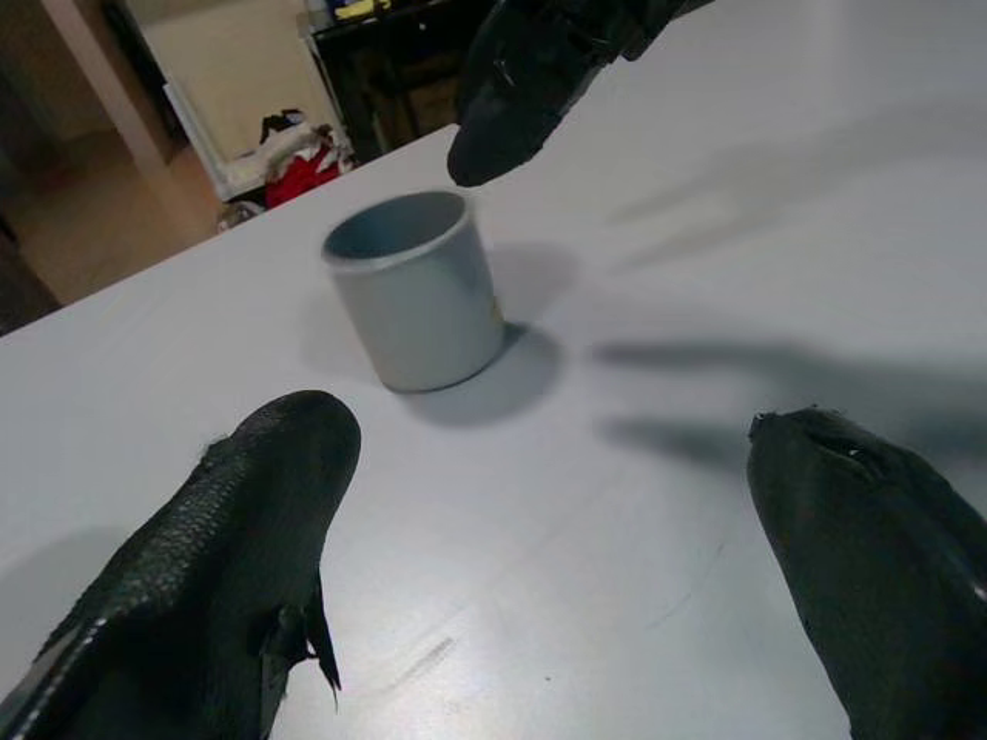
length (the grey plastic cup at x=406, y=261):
0.106 m
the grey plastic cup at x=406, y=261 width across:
0.071 m
